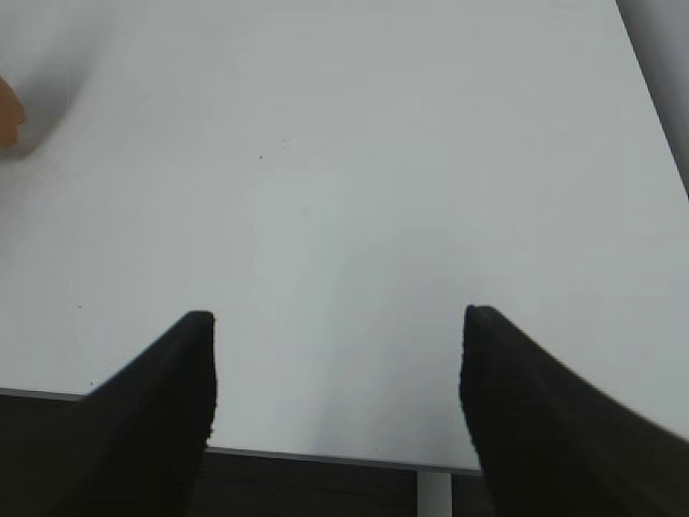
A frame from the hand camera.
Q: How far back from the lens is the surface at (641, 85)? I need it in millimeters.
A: 536 mm
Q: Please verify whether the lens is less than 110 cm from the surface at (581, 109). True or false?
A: true
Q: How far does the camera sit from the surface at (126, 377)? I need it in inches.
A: 3.5 in
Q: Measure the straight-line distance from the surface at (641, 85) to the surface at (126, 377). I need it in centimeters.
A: 58.4 cm
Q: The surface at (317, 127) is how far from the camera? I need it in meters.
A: 0.494 m
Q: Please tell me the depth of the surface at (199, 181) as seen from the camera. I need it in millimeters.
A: 454 mm
